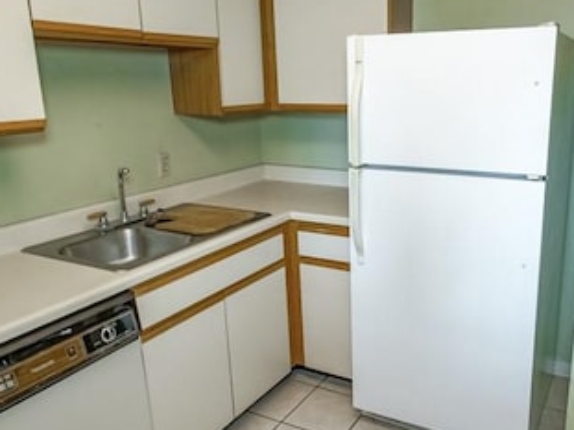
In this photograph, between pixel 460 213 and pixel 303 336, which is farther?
pixel 303 336

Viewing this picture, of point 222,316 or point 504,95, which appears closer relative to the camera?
point 504,95

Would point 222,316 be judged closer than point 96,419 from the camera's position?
No

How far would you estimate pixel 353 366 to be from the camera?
2265mm

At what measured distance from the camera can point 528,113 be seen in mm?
1548

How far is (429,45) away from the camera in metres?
1.71

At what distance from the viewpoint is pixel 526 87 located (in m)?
1.53

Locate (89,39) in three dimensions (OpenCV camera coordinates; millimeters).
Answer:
(-686, -643, 1957)

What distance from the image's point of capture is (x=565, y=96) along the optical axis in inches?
69.0

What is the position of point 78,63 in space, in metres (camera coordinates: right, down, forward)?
(-0.83, -0.63, 2.24)

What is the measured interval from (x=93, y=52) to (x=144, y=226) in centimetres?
77

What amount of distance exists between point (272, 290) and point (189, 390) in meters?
0.56

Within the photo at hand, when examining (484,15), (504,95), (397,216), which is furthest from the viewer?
(484,15)

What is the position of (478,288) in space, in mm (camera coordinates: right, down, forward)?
(745, 284, 1810)

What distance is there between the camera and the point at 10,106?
177cm

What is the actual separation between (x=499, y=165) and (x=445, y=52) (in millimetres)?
450

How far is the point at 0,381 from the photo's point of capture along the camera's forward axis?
1.48 m

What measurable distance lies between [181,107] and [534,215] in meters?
1.79

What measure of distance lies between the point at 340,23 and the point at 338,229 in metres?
1.03

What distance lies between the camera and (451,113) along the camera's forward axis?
1716 mm

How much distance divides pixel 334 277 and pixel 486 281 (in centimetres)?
80

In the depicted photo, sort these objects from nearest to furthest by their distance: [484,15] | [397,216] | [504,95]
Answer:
[504,95] → [397,216] → [484,15]

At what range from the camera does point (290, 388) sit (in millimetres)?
2654
